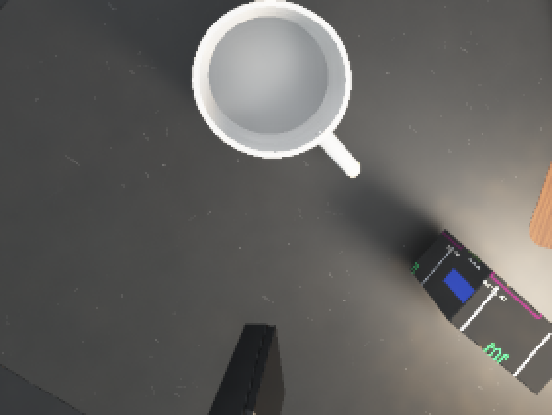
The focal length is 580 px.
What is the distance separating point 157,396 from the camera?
43.9 centimetres

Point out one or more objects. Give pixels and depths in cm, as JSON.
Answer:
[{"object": "mug", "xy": [275, 81], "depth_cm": 38.2}, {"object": "box", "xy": [492, 312], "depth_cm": 33.8}]

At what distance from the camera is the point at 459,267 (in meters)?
0.366

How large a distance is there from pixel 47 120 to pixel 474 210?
29.5cm

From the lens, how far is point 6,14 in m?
0.372

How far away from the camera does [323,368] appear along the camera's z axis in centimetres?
44.0

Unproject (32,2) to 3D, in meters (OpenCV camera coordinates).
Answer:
(-0.143, -0.126, 0.371)

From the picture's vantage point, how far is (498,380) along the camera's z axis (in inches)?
17.72

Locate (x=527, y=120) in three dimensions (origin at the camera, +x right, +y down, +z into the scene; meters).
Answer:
(0.188, -0.064, 0.398)

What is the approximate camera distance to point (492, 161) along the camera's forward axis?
0.405 metres

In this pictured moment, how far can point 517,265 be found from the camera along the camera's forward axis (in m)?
0.427

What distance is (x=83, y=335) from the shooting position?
42.5cm
